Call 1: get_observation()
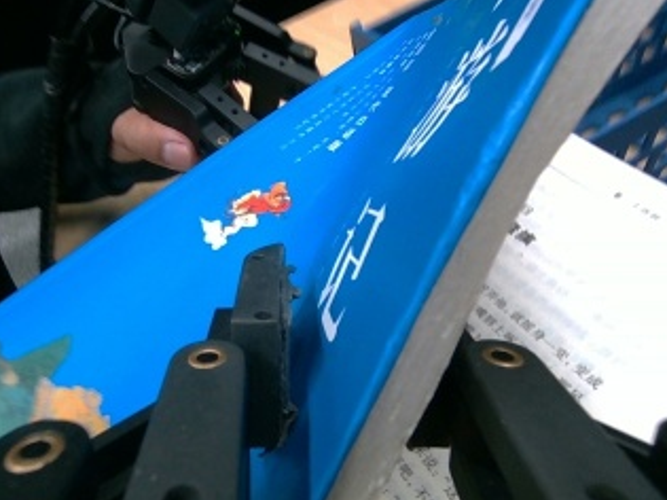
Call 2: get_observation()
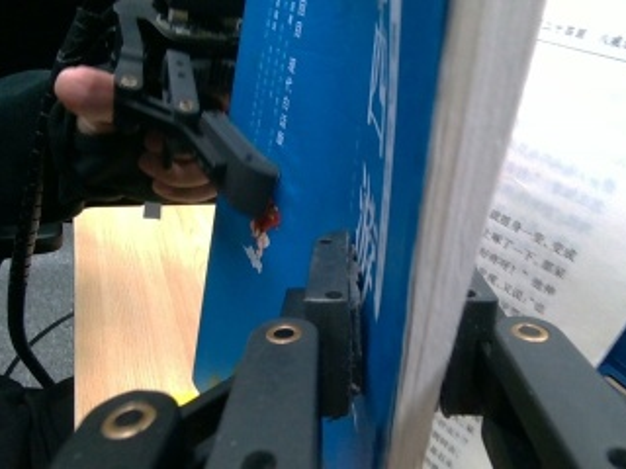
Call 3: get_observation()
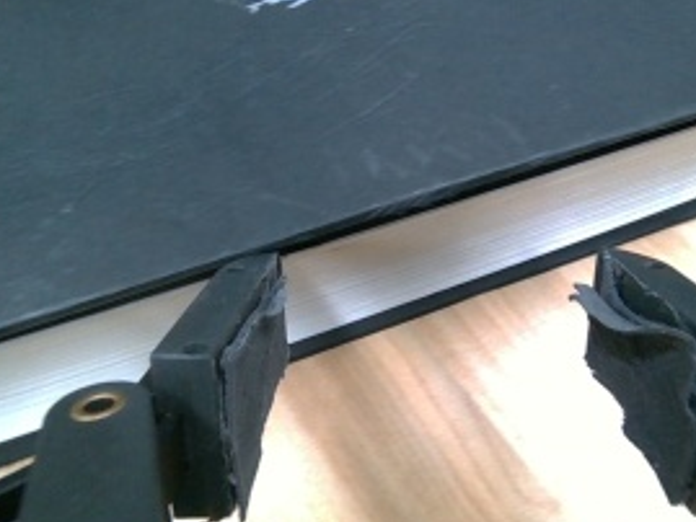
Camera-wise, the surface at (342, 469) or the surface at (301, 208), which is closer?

The surface at (301, 208)

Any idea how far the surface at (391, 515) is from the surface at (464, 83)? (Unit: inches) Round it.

4 in

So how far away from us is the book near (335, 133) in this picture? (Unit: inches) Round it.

4 in

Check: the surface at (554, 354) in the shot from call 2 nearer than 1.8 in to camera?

No

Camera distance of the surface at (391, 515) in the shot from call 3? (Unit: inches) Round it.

5 in

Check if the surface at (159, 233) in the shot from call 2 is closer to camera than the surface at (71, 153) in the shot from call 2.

No

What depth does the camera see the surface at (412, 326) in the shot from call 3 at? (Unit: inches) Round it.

6 in

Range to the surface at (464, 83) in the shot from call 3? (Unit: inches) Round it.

5 in

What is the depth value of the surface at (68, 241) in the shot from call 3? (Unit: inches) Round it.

4 in

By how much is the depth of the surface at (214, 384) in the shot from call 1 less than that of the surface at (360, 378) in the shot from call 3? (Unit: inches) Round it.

3 in

